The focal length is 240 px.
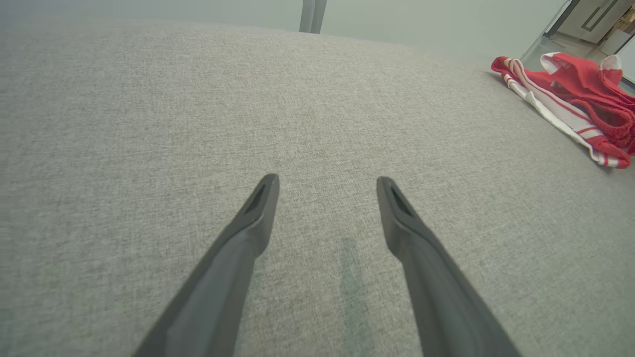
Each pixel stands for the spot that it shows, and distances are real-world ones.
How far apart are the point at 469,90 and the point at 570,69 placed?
0.136m

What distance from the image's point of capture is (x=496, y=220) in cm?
16.0

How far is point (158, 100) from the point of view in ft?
0.520

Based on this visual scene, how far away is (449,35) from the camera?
74.1cm

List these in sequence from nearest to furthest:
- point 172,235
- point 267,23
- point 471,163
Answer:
1. point 172,235
2. point 471,163
3. point 267,23

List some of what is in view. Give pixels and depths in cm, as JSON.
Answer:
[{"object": "garment", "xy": [581, 98], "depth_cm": 27.9}]

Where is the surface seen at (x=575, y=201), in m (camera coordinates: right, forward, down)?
(0.224, 0.197, 0.026)

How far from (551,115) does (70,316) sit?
0.452 metres

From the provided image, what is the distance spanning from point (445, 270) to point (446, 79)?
0.299 metres

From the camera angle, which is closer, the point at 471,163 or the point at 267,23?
the point at 471,163

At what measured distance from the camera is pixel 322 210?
135 millimetres

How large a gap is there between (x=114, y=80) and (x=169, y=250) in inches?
5.43

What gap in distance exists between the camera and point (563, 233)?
170 millimetres

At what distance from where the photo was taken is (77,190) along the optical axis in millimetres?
110

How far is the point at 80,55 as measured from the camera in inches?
6.85

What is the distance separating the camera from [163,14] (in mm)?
463

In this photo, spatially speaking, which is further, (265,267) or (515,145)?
(515,145)

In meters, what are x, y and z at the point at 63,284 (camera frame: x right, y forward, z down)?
(-0.100, 0.088, 0.045)
